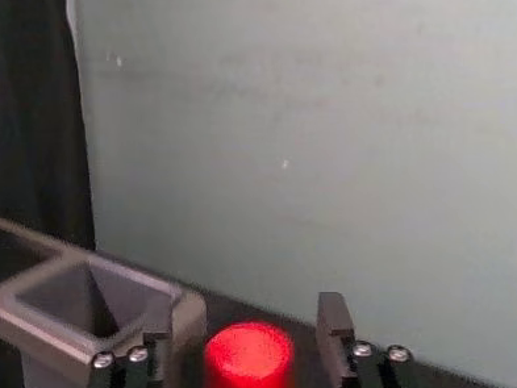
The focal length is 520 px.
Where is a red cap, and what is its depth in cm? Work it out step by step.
Location: (249, 375)
Edges: (204, 372), (294, 372)
Span in the image = 294 - 204 = 90 px
True span ≈ 3.1 cm
Depth = focal length × true span / span in the image = 520 × 3.1 / 90 = 17.9 cm
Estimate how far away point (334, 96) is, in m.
0.726
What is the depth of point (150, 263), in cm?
99.2
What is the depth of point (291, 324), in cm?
48.2
